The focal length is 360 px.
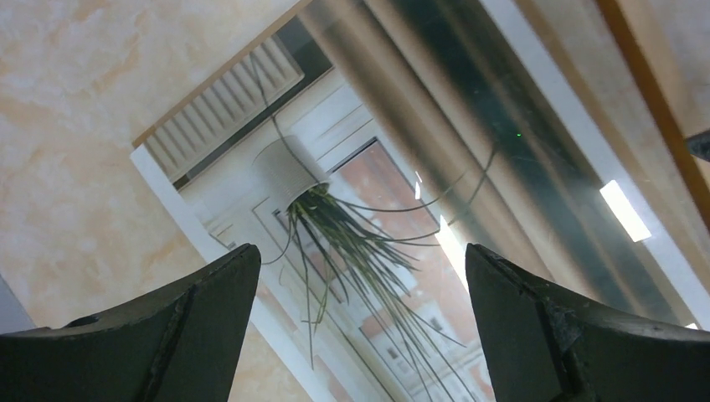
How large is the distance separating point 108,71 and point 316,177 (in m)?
0.187

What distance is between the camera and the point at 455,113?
26.3 cm

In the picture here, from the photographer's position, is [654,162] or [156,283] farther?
[156,283]

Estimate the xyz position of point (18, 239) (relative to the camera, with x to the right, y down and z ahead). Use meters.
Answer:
(-0.298, 0.033, 0.311)

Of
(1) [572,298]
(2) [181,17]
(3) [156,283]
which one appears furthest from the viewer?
(3) [156,283]

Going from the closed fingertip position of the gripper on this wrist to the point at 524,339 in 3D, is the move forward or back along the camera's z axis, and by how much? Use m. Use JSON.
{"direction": "back", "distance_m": 0.057}

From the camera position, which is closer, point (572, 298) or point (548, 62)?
point (572, 298)

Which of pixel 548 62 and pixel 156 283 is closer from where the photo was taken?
pixel 548 62

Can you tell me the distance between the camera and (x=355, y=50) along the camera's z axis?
263 millimetres

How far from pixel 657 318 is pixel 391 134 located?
241mm

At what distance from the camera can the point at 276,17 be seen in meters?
0.268

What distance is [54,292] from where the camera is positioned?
31.5 centimetres

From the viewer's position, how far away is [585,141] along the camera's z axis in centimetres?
25.7

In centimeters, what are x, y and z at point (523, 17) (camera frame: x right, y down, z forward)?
(11.4, -12.8, 25.1)

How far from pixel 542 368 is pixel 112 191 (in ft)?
1.087

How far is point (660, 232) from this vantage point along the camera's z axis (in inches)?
10.24

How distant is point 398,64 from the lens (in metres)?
0.262

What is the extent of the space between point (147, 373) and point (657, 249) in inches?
12.67

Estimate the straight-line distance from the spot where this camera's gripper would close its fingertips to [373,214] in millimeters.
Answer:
130

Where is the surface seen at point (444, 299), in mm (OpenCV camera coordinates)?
(65, 77, 281)

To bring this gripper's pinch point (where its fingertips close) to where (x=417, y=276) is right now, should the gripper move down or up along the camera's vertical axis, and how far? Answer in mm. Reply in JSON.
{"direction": "down", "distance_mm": 40}

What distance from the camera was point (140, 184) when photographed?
0.295 metres

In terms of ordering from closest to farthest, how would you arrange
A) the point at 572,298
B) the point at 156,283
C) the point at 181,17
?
1. the point at 572,298
2. the point at 181,17
3. the point at 156,283

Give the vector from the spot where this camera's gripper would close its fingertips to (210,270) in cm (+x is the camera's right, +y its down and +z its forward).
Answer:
(-4.5, 0.1, -4.2)

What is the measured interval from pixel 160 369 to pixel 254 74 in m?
0.242

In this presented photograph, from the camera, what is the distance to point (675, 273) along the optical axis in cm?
26.2

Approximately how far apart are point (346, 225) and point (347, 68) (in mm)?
118
